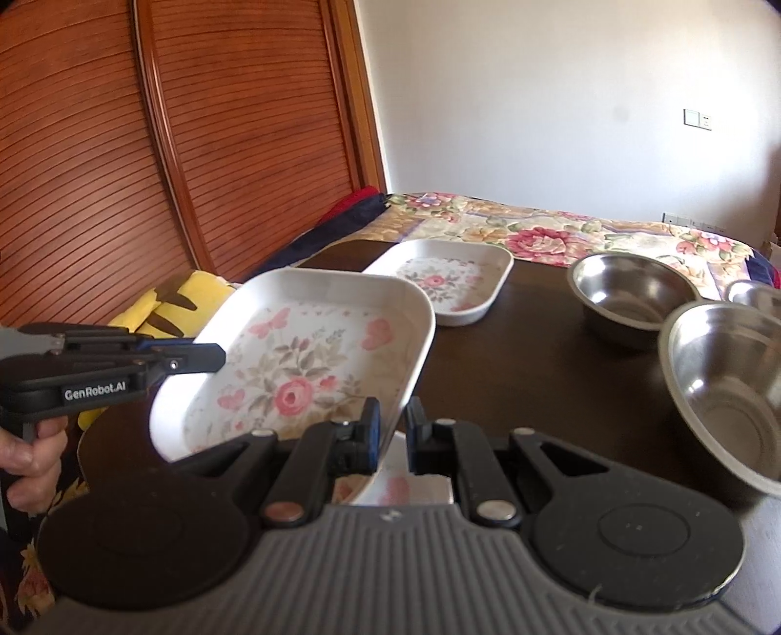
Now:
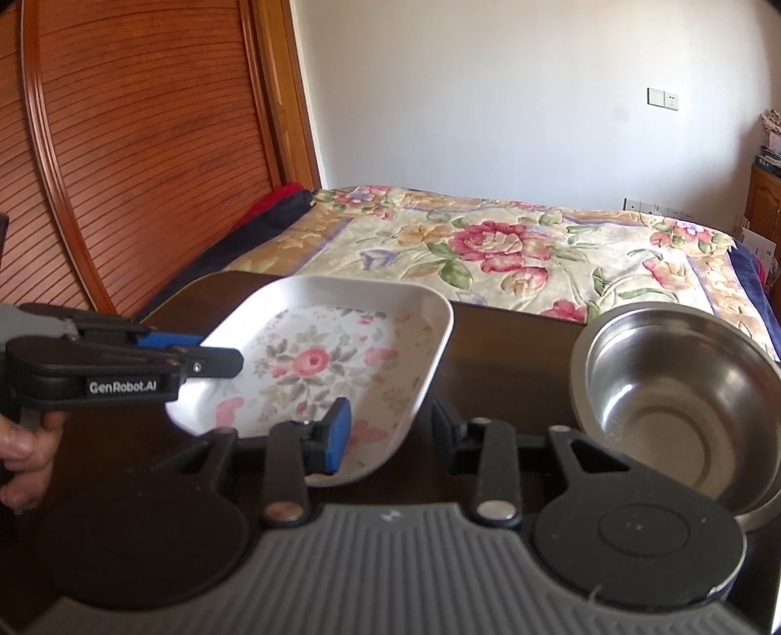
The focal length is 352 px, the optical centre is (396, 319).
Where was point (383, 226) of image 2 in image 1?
[450, 227]
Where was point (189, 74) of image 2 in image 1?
[286, 86]
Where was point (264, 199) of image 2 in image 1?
[346, 199]
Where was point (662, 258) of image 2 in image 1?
[683, 262]
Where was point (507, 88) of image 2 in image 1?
[556, 108]
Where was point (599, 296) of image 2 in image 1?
hidden
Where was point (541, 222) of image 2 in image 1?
[582, 230]
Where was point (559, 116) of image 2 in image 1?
[603, 135]
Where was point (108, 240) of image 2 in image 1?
[218, 220]
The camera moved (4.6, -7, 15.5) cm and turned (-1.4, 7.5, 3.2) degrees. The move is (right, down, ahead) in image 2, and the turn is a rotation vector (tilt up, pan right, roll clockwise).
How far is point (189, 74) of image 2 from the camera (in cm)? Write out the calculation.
In image 1: (286, 86)
Lens distortion: too large to triangulate
Estimated depth ≈ 57.1 cm
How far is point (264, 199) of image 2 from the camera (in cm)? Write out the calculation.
In image 1: (346, 199)
Lens distortion: too large to triangulate
Estimated depth ≈ 90.2 cm
